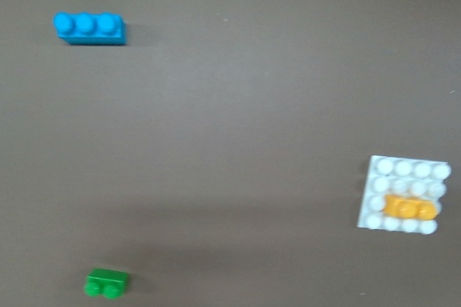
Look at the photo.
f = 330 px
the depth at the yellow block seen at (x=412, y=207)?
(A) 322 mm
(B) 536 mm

(B) 536 mm

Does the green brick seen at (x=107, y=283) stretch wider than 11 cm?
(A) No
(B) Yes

(A) No

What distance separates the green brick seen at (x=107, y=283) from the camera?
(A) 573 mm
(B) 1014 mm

(A) 573 mm

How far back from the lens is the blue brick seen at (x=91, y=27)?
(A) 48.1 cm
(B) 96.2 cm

(A) 48.1 cm

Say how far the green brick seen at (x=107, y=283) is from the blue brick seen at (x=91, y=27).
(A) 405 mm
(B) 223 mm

(A) 405 mm

